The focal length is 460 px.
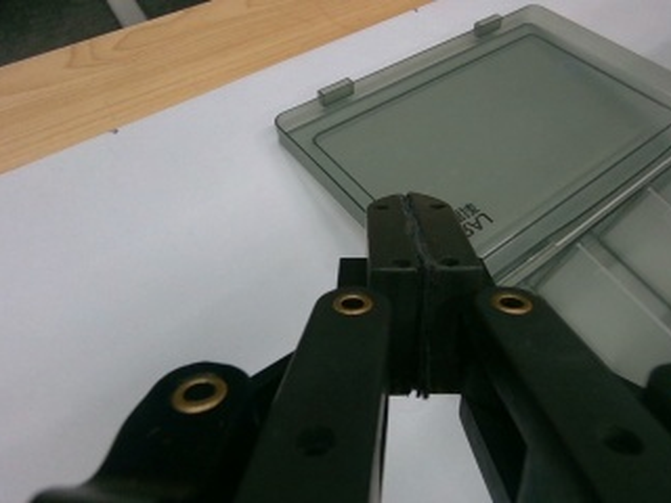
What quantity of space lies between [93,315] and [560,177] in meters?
0.228

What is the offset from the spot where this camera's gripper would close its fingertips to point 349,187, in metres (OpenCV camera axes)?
(-0.013, -0.037, 0.109)

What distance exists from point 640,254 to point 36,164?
0.918 ft

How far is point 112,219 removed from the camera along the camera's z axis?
0.691 feet

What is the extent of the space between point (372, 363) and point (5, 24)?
1.479 metres

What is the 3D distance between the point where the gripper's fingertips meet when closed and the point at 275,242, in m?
0.108

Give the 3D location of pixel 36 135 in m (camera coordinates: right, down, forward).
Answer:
(-0.158, -0.062, 0.253)

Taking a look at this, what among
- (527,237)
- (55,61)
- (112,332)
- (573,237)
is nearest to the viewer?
(573,237)

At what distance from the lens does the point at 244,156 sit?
0.231 meters

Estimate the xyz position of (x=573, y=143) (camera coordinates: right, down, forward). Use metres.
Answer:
(0.133, -0.060, 0.243)

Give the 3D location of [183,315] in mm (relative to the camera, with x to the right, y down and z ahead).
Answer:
(-61, 26, 190)

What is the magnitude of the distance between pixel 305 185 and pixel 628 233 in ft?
0.494

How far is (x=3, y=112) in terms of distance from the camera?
0.849 ft

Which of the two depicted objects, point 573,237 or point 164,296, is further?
point 164,296

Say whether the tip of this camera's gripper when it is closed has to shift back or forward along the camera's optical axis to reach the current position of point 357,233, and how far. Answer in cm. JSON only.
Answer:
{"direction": "forward", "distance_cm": 10.1}

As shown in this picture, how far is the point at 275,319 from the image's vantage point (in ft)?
0.625

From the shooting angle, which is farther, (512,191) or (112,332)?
(512,191)

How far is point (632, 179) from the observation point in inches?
8.91

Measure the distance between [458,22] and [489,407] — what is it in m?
0.286

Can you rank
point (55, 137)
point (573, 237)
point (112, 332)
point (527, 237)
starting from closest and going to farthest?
point (573, 237) < point (112, 332) < point (527, 237) < point (55, 137)

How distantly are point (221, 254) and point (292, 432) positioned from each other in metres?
0.160

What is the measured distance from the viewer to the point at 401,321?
86 millimetres

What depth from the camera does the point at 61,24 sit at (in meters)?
1.177

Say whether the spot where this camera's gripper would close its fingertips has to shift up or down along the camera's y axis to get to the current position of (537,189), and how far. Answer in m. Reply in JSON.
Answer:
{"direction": "up", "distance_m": 0.038}

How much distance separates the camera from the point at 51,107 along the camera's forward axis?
0.859ft

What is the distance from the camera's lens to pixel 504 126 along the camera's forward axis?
0.248m

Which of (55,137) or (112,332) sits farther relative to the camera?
(55,137)
